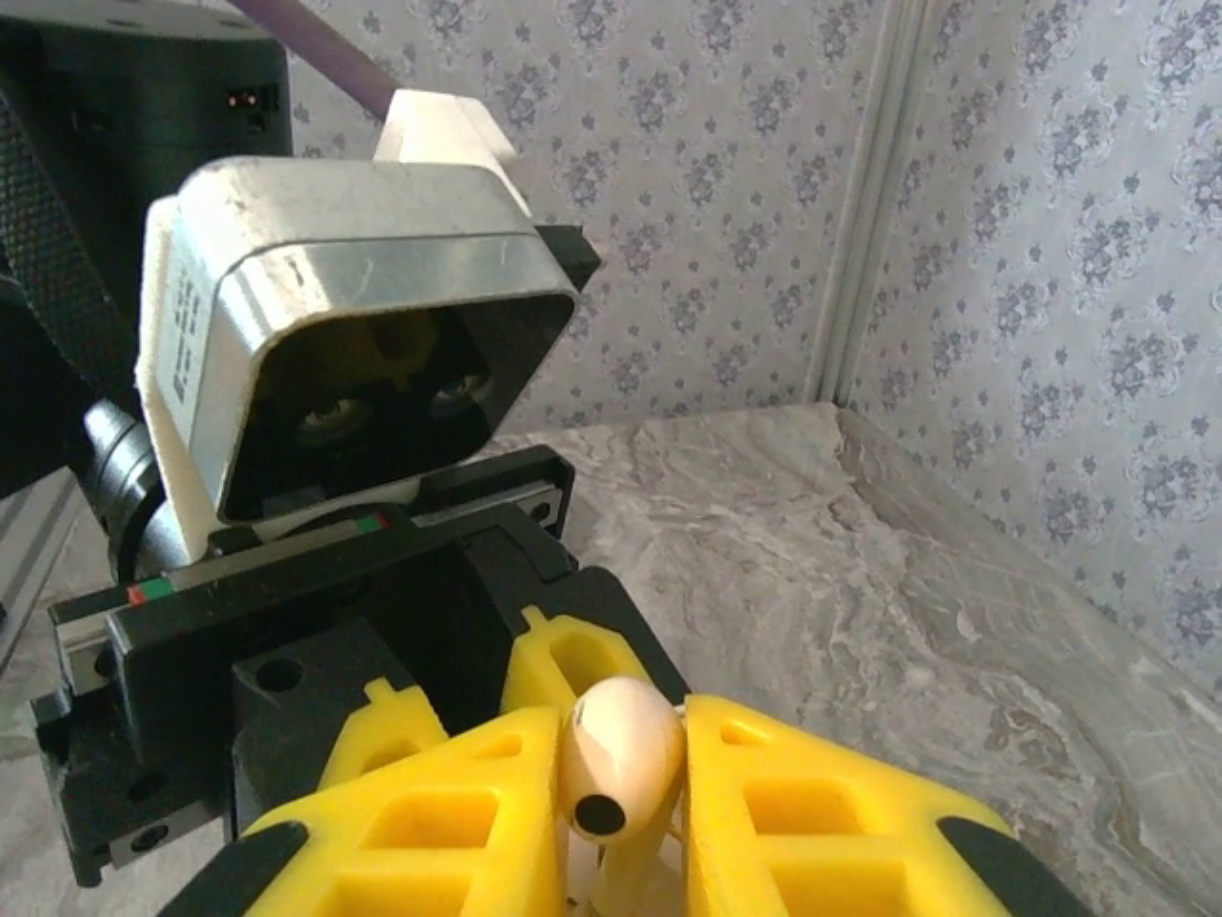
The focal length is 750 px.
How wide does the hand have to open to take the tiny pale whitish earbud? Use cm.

Best guess: 1.3 cm.

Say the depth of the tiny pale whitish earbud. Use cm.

Its depth is about 8.1 cm.

